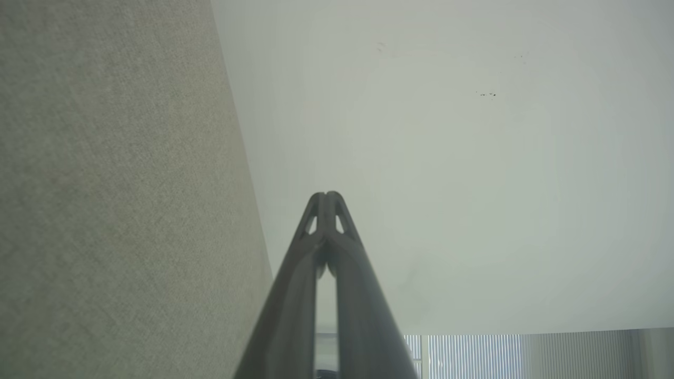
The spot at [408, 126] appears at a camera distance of 60.8 cm.
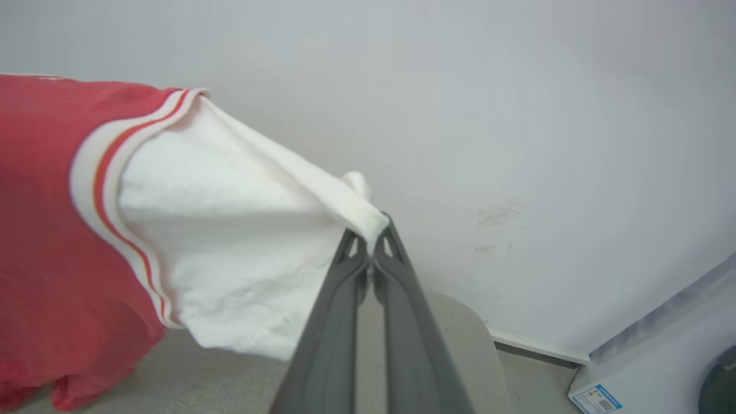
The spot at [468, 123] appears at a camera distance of 50.7 cm.
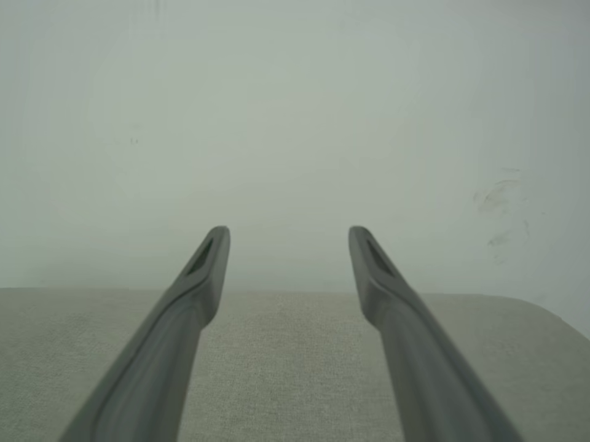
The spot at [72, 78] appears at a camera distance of 58.0 cm.
